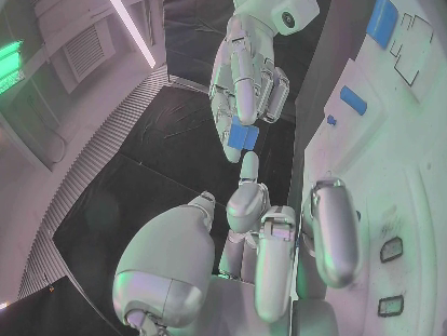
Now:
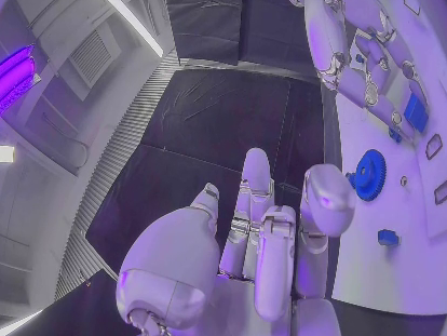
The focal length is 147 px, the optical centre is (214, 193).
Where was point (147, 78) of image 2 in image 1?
[135, 86]
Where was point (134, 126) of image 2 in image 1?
[114, 133]
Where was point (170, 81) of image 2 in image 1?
[156, 95]
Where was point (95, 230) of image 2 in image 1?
[63, 234]
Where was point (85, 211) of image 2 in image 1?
[55, 210]
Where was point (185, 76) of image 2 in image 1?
[171, 93]
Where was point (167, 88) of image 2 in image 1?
[153, 101]
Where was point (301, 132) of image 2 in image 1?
[276, 168]
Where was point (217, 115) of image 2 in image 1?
[196, 139]
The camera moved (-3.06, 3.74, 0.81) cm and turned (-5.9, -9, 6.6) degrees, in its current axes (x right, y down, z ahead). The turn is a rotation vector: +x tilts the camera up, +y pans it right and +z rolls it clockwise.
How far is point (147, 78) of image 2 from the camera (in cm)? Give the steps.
Same point in image 1: (135, 86)
Lens distortion: too large to triangulate
Estimated depth ≈ 138.3 cm
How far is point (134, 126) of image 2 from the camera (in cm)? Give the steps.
Same point in image 1: (114, 133)
Lens distortion: too large to triangulate
Estimated depth ≈ 116.8 cm
